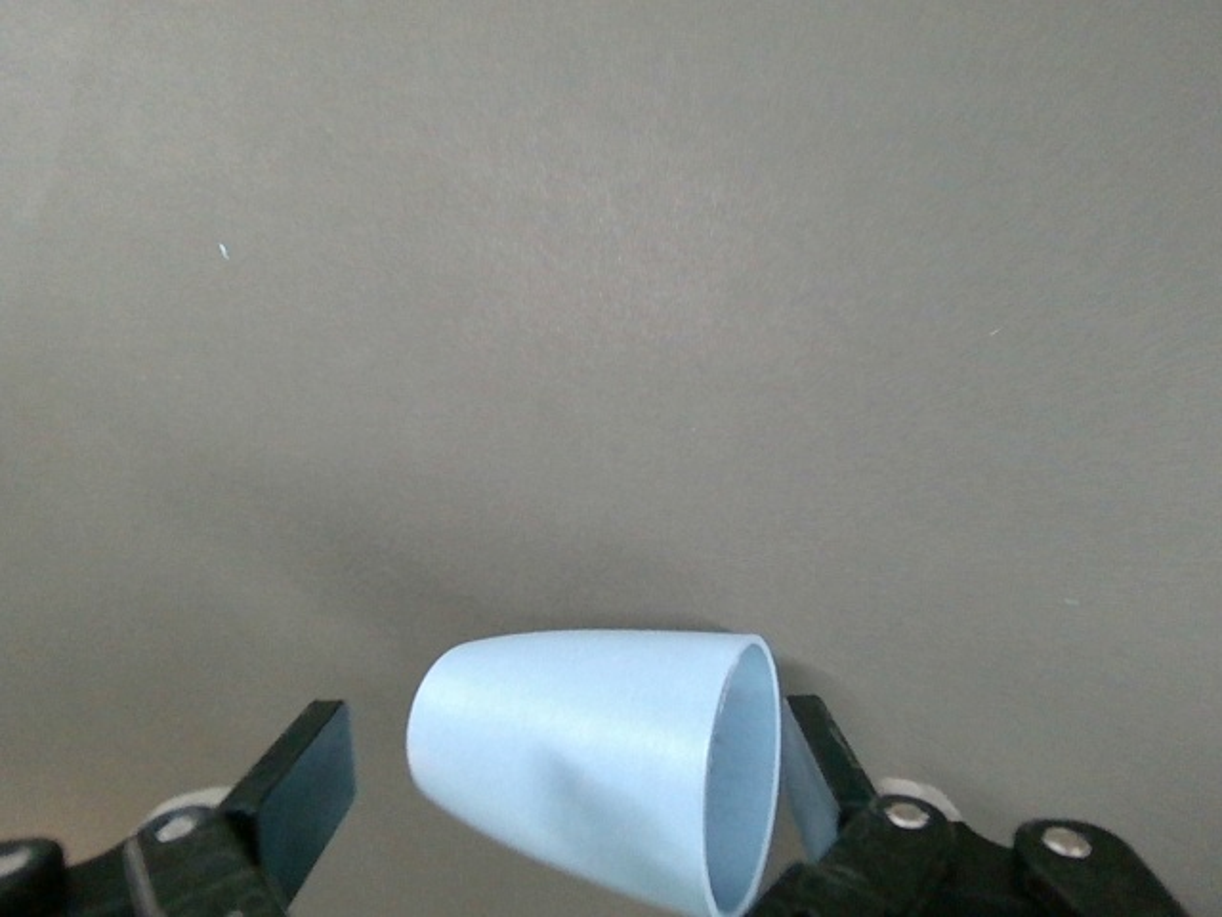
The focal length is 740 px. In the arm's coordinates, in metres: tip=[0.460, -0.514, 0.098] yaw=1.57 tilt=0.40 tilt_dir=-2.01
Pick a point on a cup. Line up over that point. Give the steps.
Cup: at (571, 755)
Where the gripper would land: (632, 704)
Offset right in the image ≈ -0.016 m
Offset up in the image ≈ -0.014 m
Image right, in the arm's axes = (cos(yaw), sin(yaw)) = (cos(1.57), sin(1.57)) = (0.001, 1.000)
Image up, in the arm's axes = (-sin(yaw), cos(yaw)) = (-1.000, 0.001)
Move = offset right × image right + offset up × image up = -0.016 × (0.001, 1.000) + (-0.014) × (-1.000, 0.001) = (0.014, -0.016) m
New position = tip + move = (0.460, -0.514) + (0.014, -0.016) = (0.474, -0.530) m
Length of the move = √(0.014² + (-0.016)²) = 0.021 m
Already lined up (within 0.02 m)? 0.021 ≥ 0.02, so no
